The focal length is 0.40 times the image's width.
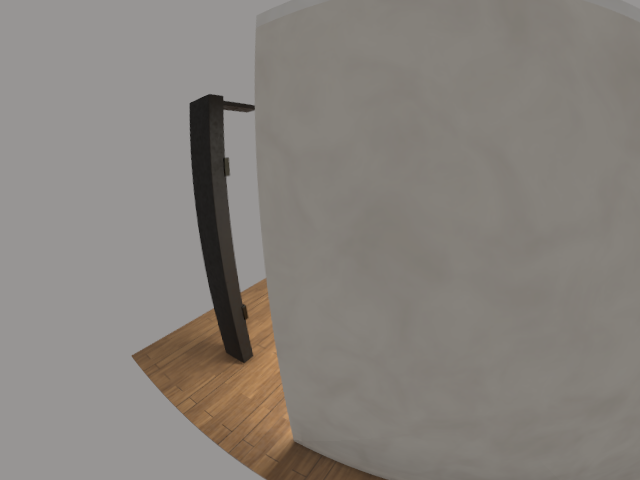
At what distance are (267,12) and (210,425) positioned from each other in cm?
319.8

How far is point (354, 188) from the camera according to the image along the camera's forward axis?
92.3cm

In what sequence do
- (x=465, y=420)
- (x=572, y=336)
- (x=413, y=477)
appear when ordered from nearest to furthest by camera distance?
(x=572, y=336) < (x=465, y=420) < (x=413, y=477)

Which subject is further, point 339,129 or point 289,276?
point 289,276

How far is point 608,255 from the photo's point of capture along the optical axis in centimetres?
47.3

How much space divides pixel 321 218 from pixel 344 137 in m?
0.335

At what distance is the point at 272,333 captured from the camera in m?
3.430

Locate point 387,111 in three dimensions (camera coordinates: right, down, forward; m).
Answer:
(0.230, -0.439, 0.777)

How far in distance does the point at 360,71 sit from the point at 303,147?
1.237ft

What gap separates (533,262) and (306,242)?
0.903 meters

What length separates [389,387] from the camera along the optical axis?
3.606 ft

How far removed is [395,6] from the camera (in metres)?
0.618

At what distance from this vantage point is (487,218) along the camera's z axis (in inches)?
27.90

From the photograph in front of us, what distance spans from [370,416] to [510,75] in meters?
1.728

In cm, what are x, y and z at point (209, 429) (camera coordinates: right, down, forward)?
(-107.6, 184.5, 184.7)

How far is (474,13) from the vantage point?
19.61 inches

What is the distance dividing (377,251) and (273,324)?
78.5 cm

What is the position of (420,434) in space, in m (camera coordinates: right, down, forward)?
(0.574, 1.112, 1.086)

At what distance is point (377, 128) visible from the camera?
2.670 feet

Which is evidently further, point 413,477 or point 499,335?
point 413,477

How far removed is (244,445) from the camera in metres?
1.731

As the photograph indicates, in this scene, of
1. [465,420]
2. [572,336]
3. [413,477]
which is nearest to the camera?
[572,336]

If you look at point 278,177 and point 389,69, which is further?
point 278,177
